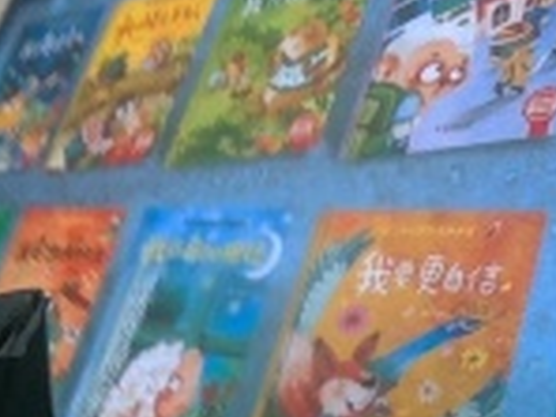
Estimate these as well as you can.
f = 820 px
distance from the surface at (1, 370) to the surface at (445, 366) is roughly 64 millimetres
From the look of it, the surface at (249, 189) is 160 millimetres from the camera.
The distance between the lens and the surface at (445, 366) is 117 millimetres.
Seen from the camera, the surface at (189, 343) lies at a depth of 149 millimetres.
The surface at (1, 370) sits 81 millimetres from the camera.
The distance from the surface at (58, 309) to the surface at (249, 189) is 52 millimetres.
